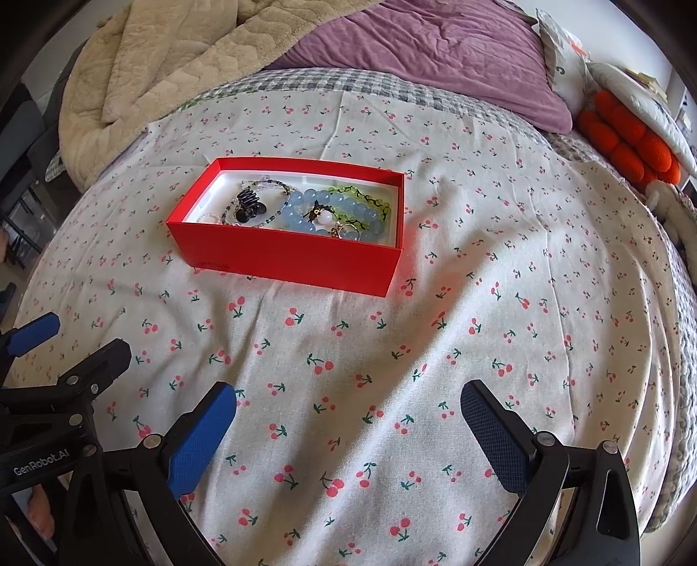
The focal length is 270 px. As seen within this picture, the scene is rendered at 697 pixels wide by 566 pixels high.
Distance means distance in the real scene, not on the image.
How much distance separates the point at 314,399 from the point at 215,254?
13.4 centimetres

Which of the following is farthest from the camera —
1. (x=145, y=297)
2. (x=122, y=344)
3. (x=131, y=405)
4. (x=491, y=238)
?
(x=491, y=238)

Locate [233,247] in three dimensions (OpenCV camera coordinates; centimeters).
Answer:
(-8.6, -4.3, 18.2)

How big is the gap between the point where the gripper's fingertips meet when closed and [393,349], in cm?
6.6

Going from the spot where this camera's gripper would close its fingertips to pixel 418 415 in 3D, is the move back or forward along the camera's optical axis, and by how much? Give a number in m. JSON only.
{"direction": "forward", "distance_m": 0.035}

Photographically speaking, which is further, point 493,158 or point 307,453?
point 493,158

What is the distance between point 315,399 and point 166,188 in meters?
0.31

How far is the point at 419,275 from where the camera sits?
0.22 meters

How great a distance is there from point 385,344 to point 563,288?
215 millimetres

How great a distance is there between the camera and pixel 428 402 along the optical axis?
0.17 meters

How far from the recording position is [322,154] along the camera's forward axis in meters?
0.28

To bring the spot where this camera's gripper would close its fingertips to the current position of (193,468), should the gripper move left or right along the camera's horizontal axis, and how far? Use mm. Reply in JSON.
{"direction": "left", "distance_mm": 51}

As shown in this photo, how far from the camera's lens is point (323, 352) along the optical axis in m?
0.19

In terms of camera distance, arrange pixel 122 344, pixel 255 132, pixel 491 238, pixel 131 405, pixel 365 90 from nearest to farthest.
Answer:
1. pixel 122 344
2. pixel 131 405
3. pixel 491 238
4. pixel 255 132
5. pixel 365 90

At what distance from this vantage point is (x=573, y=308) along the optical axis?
0.21 m

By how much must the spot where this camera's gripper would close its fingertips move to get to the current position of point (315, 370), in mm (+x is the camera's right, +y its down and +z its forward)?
(-25, 8, 53)

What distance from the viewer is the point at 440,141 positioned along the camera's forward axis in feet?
1.07

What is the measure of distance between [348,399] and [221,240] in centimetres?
14.4

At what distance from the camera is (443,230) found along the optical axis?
0.787 feet

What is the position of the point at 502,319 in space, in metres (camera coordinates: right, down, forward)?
(0.131, 0.011, 0.203)

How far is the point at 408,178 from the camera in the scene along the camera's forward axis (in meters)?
0.27

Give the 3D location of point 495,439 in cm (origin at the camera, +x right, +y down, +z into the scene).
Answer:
(5.1, 4.6, 7.6)

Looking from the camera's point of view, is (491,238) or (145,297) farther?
(491,238)

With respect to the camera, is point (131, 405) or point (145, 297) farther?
point (145, 297)

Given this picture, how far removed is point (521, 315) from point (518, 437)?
177 millimetres

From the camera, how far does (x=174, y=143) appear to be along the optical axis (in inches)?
12.36

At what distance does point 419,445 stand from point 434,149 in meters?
0.36
